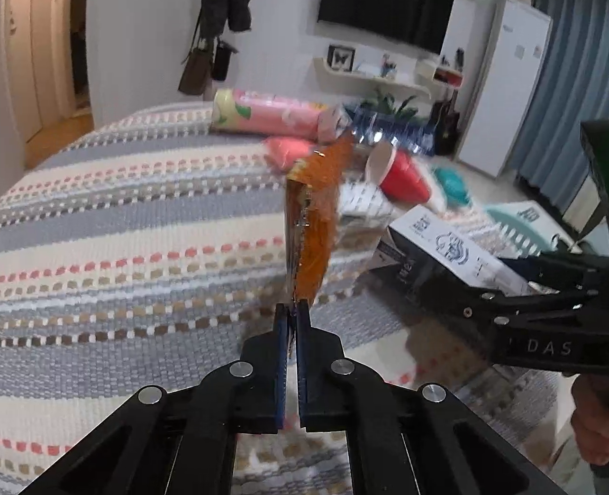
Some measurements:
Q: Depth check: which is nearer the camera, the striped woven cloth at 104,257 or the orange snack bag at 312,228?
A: the orange snack bag
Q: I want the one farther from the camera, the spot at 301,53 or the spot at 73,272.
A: the spot at 301,53
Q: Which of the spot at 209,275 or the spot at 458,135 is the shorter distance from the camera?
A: the spot at 209,275
